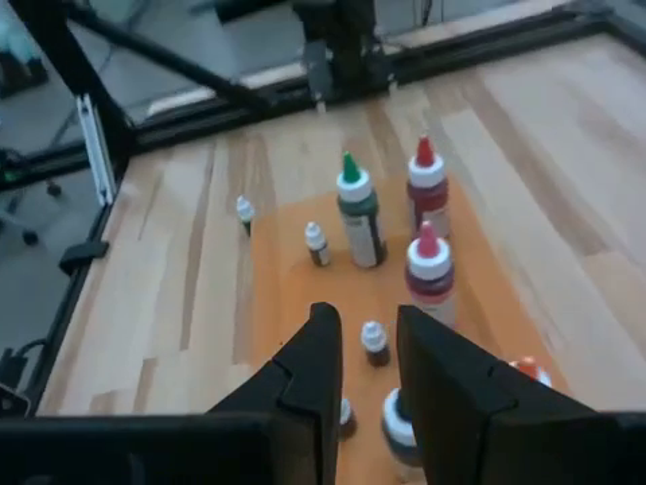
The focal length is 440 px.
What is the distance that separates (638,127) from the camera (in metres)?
0.466

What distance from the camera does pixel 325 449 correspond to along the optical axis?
0.221 ft

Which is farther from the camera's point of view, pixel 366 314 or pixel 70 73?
pixel 70 73

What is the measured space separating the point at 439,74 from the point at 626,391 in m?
0.497

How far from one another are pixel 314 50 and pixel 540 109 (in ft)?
1.095

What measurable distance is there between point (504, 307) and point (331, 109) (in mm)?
406

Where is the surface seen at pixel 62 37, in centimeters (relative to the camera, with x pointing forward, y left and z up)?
(55.7, 33.2, 26.2)

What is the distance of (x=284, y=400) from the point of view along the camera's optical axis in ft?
0.199

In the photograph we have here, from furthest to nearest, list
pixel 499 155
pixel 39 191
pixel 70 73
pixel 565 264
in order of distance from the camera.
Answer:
pixel 39 191 > pixel 70 73 > pixel 499 155 > pixel 565 264

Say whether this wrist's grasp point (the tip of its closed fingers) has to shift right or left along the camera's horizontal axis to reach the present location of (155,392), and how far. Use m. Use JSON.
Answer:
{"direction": "left", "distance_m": 0.157}

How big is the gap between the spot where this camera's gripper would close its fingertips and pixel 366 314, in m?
0.278

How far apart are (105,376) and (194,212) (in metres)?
0.221

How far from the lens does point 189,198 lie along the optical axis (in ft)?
1.876

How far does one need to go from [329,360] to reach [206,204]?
50.5 centimetres

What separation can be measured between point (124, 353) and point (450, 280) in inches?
12.27

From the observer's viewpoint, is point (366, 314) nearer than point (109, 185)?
Yes

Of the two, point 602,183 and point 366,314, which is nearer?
point 366,314

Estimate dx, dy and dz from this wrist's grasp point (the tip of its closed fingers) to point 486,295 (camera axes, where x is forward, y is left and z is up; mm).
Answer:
(258, -127, -25)

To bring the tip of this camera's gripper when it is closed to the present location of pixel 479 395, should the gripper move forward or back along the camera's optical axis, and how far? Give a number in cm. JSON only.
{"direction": "back", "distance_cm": 4.6}

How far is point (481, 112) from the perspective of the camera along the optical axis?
55.2cm

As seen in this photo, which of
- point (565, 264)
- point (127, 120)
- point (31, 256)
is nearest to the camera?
point (565, 264)

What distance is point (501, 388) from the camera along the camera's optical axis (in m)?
0.064

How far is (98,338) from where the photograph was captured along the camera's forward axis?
436 mm

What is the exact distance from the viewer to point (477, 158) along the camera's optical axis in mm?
494

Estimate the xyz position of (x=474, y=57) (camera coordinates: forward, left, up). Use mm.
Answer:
(633, -221, 270)

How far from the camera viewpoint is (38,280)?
1.949 m

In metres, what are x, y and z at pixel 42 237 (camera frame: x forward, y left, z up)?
(2.187, 1.408, 0.024)
